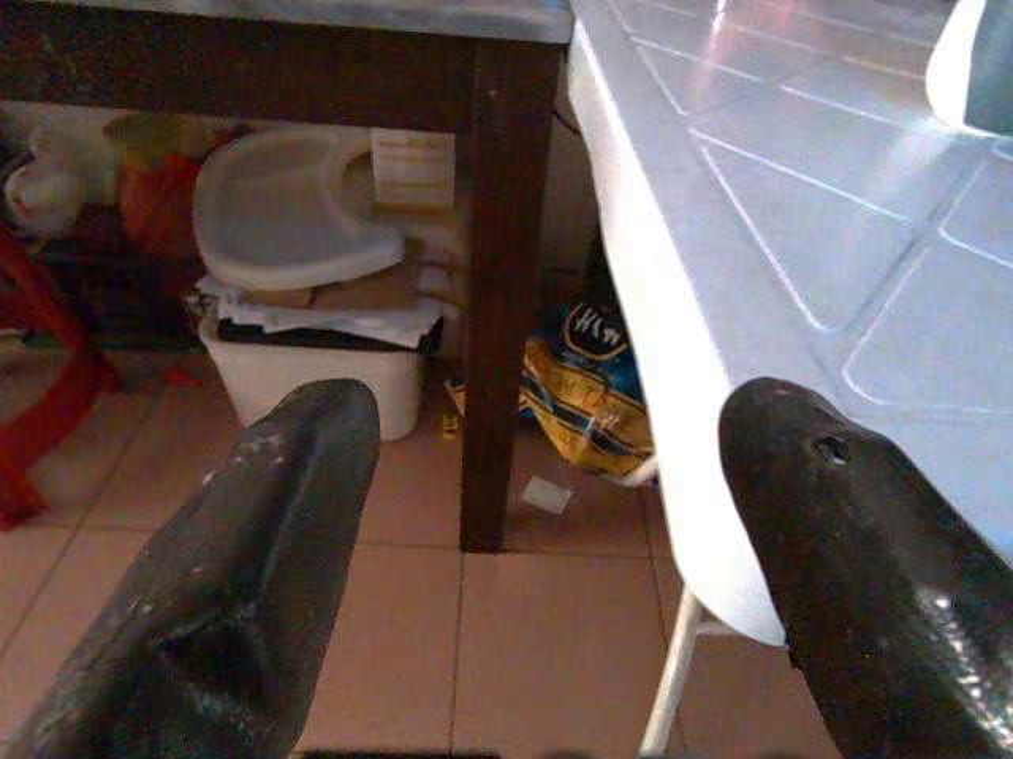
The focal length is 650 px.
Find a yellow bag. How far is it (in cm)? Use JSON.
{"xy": [594, 397], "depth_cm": 87.2}
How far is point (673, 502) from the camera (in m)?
0.160
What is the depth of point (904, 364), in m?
0.158
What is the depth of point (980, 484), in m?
0.126
